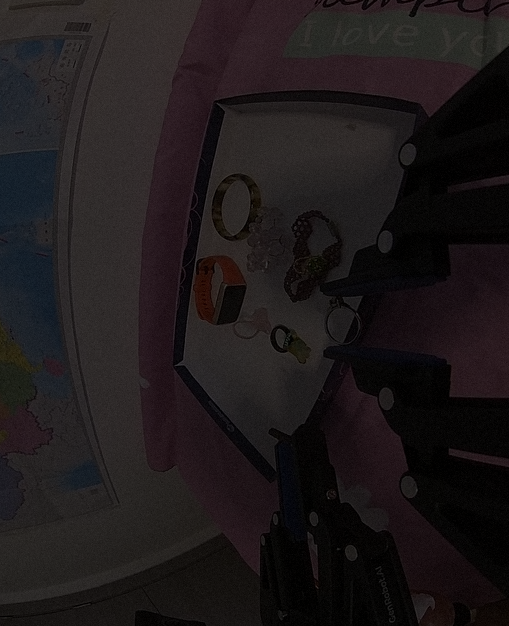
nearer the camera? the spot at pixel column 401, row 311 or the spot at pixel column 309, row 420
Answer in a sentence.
Between the spot at pixel column 401, row 311 and the spot at pixel column 309, row 420, the lens is nearest to the spot at pixel column 401, row 311.
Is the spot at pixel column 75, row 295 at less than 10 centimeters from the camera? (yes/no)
No
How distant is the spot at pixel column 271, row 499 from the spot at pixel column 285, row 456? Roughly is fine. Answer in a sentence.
Taking depth into account, the spot at pixel column 285, row 456 and the spot at pixel column 271, row 499 are 20 centimeters apart.
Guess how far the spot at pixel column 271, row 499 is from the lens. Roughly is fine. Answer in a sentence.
Measured from the camera, the spot at pixel column 271, row 499 is 28 centimeters away.
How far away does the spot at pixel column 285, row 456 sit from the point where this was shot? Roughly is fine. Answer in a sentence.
Along the camera's viewing axis, the spot at pixel column 285, row 456 is 14 centimeters out.
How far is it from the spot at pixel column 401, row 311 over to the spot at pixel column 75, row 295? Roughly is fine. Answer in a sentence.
Measured point to point, the spot at pixel column 401, row 311 and the spot at pixel column 75, row 295 are 34 centimeters apart.
